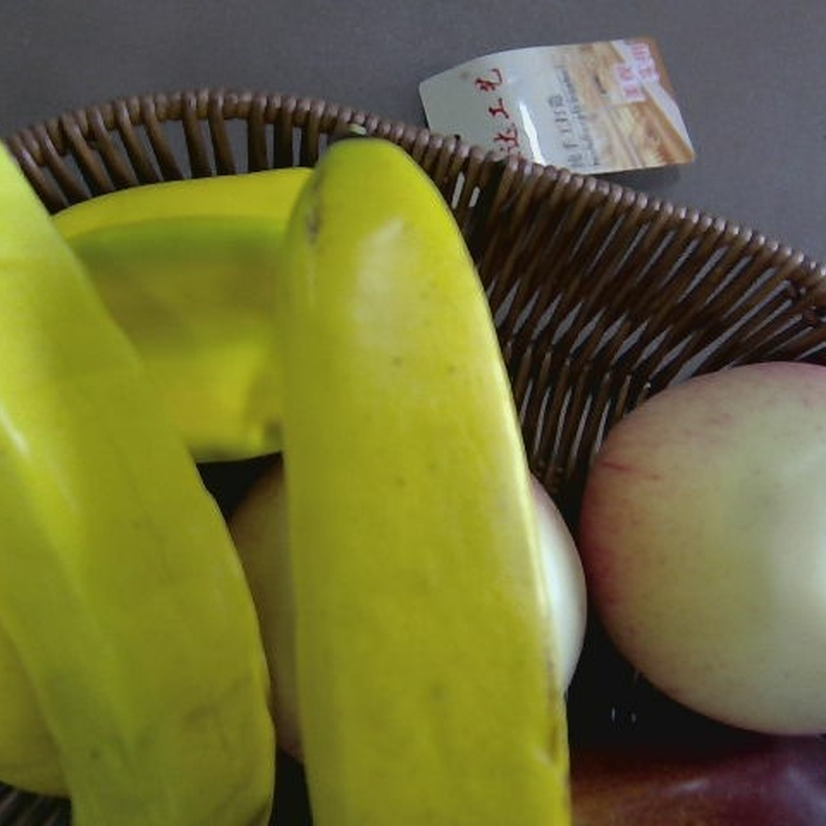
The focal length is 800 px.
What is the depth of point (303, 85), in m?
0.231
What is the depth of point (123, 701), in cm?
11.8
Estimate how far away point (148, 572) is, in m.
0.122
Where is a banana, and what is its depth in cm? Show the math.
Pixel: (429, 697)
Edges: (289, 494), (529, 476)
Size in the image = √((529 - 289)² + (494 - 476)²) = 241 px
True size ≈ 3.1 cm
Depth = focal length × true size / size in the image = 800 × 3.1 / 241 = 10.3 cm
